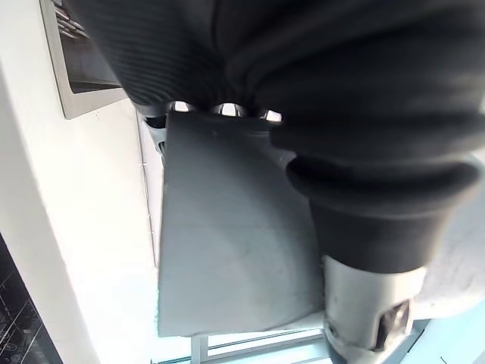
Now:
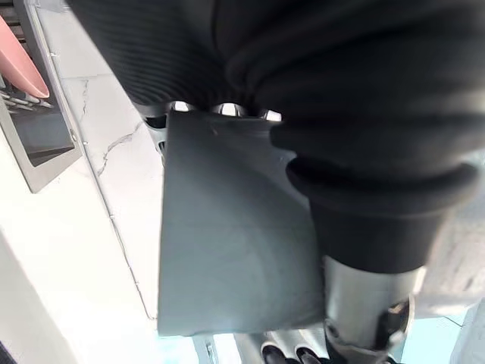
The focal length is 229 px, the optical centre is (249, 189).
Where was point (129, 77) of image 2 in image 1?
on the gripper
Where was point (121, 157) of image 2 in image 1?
hidden
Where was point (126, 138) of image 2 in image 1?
hidden
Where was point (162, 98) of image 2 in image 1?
on the gripper
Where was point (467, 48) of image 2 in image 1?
on the gripper
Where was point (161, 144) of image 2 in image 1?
on the gripper
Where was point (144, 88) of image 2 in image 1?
on the gripper
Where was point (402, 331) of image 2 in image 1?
on the gripper
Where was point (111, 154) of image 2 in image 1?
hidden
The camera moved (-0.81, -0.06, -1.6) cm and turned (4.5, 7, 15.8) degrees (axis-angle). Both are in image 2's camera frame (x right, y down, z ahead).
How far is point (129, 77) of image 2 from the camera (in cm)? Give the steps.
Same point in image 1: it moves with the camera, so can't triangulate
Estimated depth ≈ 7.9 cm
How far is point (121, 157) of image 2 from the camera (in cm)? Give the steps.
Same point in image 1: hidden, so can't triangulate
Estimated depth ≈ 65.2 cm
